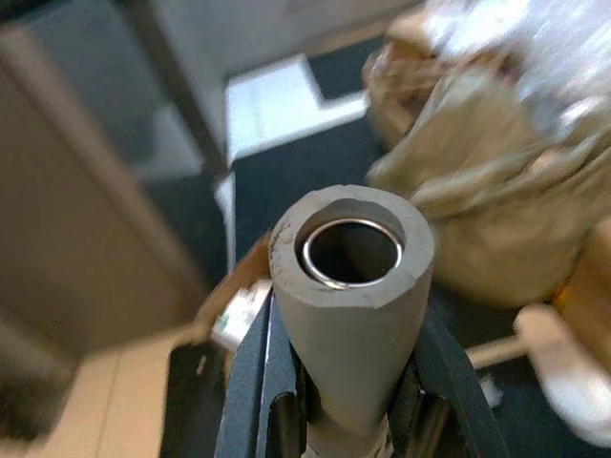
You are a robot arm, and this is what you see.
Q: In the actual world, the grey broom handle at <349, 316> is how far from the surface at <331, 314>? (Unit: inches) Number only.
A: 0.1
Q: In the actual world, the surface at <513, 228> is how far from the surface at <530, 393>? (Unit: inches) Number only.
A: 14.4
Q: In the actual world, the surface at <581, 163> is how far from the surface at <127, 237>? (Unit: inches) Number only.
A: 38.5
